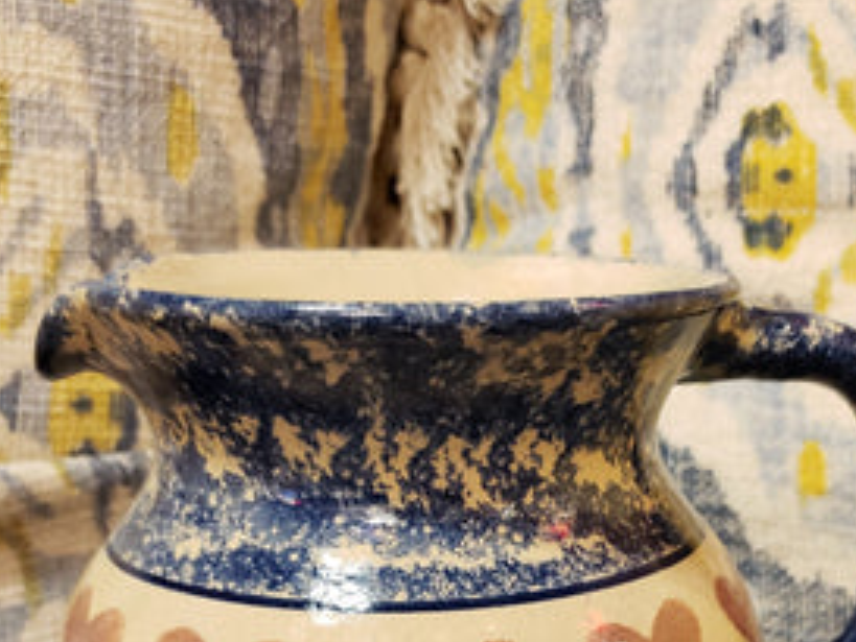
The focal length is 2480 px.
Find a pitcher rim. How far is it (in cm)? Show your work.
Position in the image: (415, 280)
Edges: (89, 286), (735, 286)
Size in the image = 735 − 89 = 646 px
True size ≈ 14.7 cm
Distance from the camera = focal length × true size / size in the image = 2480 × 14.7 / 646 = 56.4 cm
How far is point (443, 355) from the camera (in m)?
0.47
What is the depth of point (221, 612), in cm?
48.4
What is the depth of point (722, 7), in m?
0.67
